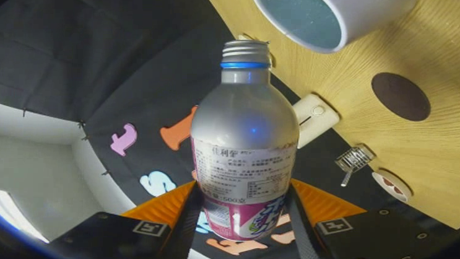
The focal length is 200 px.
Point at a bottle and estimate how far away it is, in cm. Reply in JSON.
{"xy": [244, 127], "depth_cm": 9.4}
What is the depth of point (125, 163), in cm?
102.6
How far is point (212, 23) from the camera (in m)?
0.898
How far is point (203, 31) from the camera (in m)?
0.905
